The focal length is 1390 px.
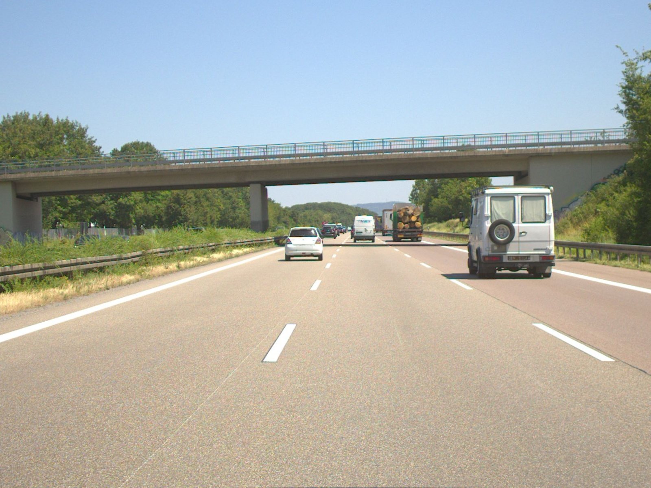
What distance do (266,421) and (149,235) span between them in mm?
38528

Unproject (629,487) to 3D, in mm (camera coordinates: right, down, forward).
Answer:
(1774, 1412, 8107)

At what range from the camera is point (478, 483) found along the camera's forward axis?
27.2ft

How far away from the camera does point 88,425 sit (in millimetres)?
10692

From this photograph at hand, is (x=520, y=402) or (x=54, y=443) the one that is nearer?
(x=54, y=443)

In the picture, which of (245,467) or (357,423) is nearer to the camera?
(245,467)

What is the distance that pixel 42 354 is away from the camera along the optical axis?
55.0 ft

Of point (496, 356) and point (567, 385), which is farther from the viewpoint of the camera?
point (496, 356)

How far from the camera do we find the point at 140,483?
8.29 metres

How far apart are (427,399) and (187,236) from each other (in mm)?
45257

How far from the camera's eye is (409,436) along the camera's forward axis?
1010 centimetres

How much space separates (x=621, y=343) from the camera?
58.3ft

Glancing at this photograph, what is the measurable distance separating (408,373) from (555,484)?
238 inches

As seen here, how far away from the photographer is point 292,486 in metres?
8.18

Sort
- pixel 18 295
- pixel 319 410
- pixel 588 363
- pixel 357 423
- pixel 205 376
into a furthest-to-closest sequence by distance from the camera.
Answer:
pixel 18 295 > pixel 588 363 > pixel 205 376 > pixel 319 410 > pixel 357 423

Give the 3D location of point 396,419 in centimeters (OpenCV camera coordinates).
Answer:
(55, 137, 1095)

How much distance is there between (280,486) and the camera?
821 centimetres

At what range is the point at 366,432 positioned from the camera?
33.6 feet

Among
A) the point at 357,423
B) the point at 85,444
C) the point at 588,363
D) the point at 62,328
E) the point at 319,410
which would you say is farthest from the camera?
the point at 62,328

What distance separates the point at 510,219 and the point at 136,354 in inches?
904

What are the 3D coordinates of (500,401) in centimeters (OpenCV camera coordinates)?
(152, 135, 1206)

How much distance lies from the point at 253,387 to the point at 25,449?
12.5 ft

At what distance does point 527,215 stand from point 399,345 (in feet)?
70.6
